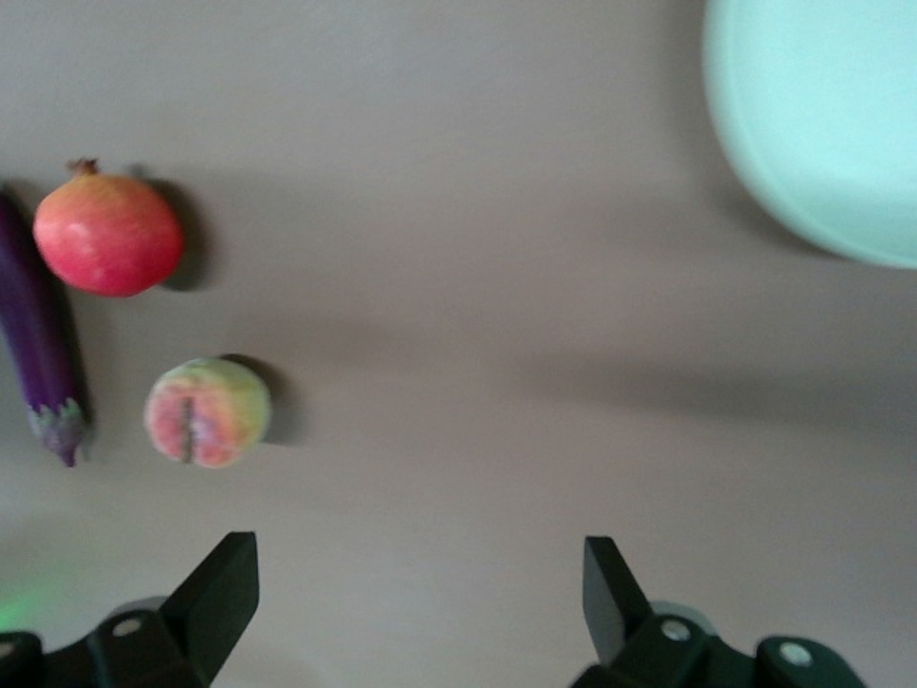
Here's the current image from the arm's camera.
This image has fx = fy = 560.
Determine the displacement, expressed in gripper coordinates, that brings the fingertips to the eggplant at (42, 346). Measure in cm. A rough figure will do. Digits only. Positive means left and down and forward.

+31, -3, +27

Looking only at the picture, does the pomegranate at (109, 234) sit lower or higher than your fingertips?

Higher.

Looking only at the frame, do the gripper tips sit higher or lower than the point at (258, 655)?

Higher.

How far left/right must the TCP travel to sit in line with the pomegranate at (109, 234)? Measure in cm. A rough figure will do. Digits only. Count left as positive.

+20

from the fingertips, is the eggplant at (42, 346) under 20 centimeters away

No.

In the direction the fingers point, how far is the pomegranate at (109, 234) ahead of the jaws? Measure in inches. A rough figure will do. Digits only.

7

